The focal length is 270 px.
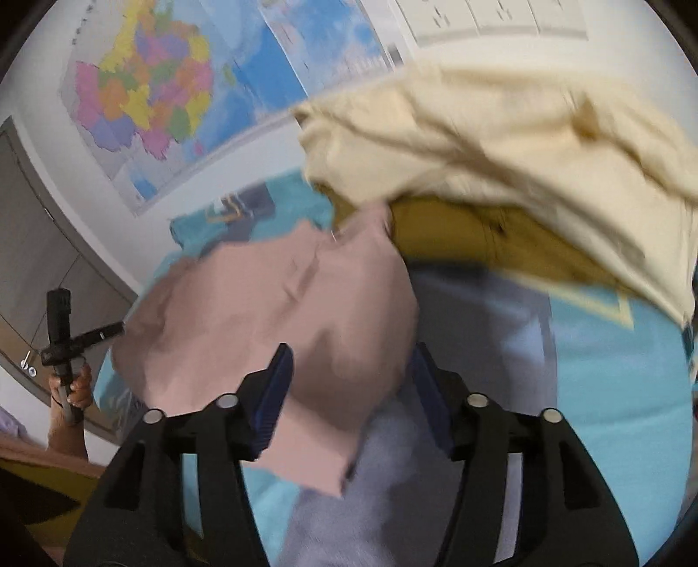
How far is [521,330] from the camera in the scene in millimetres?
180

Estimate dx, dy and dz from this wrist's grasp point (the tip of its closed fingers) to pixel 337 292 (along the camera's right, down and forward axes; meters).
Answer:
(-0.010, -0.028, 0.097)

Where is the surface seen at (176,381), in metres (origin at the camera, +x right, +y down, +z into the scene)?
(-0.199, 0.115, 0.253)

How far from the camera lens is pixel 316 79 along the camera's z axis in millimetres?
306

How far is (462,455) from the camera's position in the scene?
63 millimetres

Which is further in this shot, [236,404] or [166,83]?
[166,83]

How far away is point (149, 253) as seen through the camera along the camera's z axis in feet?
2.896

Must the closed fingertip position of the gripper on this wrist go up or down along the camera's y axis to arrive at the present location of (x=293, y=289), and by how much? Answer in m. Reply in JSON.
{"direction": "up", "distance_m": 0.029}

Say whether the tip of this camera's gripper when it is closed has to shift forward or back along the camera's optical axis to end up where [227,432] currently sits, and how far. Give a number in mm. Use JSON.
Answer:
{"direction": "back", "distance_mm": 69}

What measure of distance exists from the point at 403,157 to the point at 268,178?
337mm

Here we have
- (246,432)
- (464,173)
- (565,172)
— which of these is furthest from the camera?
(464,173)

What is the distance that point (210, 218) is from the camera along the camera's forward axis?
23.16 inches

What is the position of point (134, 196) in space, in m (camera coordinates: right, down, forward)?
(-0.675, -0.268, 0.622)

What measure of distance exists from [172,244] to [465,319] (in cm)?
91.3

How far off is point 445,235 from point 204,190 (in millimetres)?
547

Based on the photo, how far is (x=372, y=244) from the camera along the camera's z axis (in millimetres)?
237

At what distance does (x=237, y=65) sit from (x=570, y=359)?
0.547 m

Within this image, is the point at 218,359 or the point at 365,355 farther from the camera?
the point at 218,359

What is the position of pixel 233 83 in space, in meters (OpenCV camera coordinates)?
(-0.189, -0.325, 0.325)

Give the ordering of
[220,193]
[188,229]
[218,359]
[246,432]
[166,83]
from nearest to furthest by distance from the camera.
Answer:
1. [246,432]
2. [218,359]
3. [166,83]
4. [220,193]
5. [188,229]

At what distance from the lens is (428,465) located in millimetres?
145

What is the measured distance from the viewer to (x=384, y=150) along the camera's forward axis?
22.9 cm

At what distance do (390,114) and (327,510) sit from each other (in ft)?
1.119

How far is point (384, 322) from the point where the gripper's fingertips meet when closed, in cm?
7.8

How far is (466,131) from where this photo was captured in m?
0.160

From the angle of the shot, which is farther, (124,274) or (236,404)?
(124,274)

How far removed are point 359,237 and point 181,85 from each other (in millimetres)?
464
